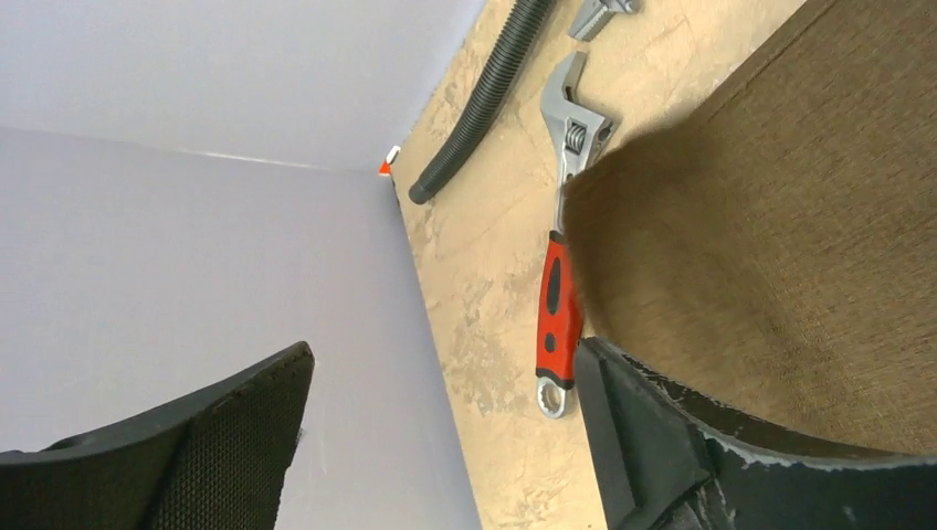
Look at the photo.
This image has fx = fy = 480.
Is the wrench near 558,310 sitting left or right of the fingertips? Right.
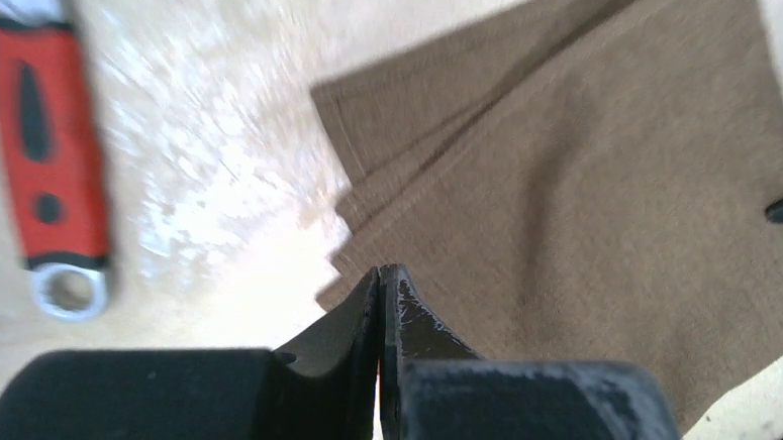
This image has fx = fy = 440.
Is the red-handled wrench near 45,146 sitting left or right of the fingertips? Left.
